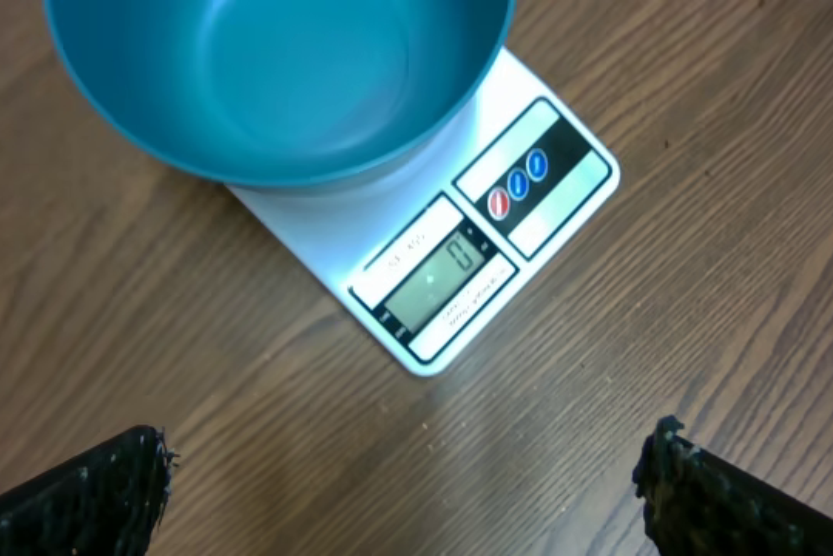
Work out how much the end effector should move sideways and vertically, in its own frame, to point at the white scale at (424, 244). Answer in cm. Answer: right: 0.7, down: 2.1
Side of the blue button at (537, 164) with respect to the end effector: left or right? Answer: right
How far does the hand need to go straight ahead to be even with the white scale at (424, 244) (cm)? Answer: 15.7
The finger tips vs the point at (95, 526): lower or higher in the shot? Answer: higher
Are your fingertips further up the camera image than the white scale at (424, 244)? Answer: no
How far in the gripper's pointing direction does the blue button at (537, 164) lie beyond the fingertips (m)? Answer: 0.183
